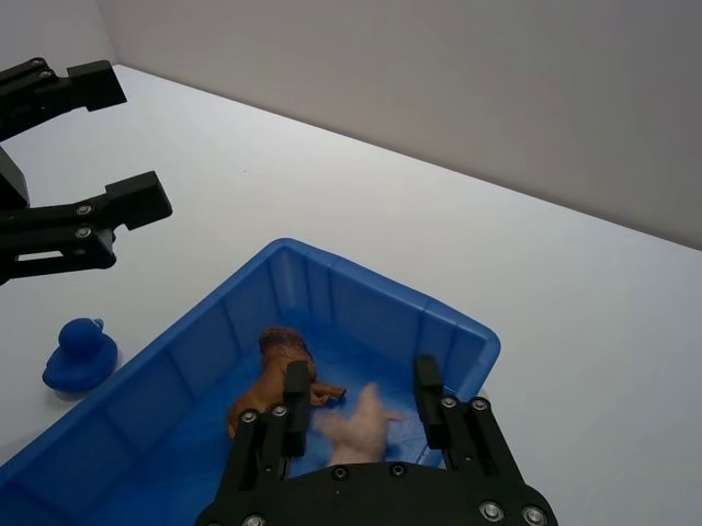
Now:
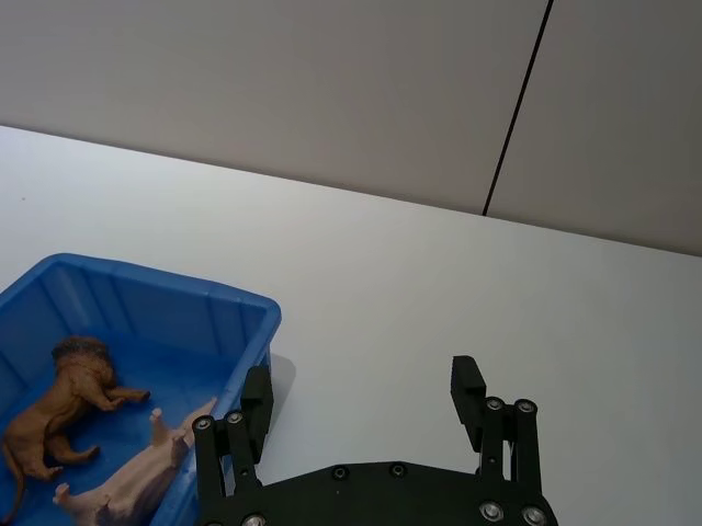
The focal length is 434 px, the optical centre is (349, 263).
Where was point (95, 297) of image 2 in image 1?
[307, 284]
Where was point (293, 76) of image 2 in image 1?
[525, 73]
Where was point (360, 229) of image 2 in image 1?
[570, 253]
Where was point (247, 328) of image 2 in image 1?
[455, 351]
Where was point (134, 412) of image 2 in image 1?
[330, 406]
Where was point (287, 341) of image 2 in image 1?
hidden
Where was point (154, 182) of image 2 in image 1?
[354, 168]
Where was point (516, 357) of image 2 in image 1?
out of view
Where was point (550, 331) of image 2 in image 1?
out of view
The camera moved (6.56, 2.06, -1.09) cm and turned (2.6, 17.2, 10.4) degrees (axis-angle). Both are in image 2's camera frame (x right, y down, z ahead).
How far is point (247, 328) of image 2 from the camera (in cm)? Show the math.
In image 1: (455, 351)
Lens distortion: small
Corrected for the turn = (455, 351) rotated by (-2.6, -17.2, -10.4) degrees = (339, 360)
Disparity in x = 339 − 247 = 92 px
Pixels from centre = 339 − 349 = -10 px
Depth = (focal length × move right − pixels from centre × move ahead) / disparity = (434 × 6.56 − (-10) × (-1.09)) / 92 = (2847.04 − 10.9) / 92 = 2836.14 / 92 = 30.8 cm
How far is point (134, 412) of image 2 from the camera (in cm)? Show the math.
In image 1: (330, 406)
Lens distortion: small
Corrected for the turn = (330, 406) rotated by (-2.6, -17.2, -10.4) degrees = (224, 450)
Disparity in x = 224 − 134 = 90 px
Pixels from centre = 224 − 349 = -125 px
Depth = (focal length × move right − pixels from centre × move ahead) / disparity = (434 × 6.56 − (-125) × (-1.09)) / 90 = (2847.04 − 136.25) / 90 = 2710.79 / 90 = 30.1 cm
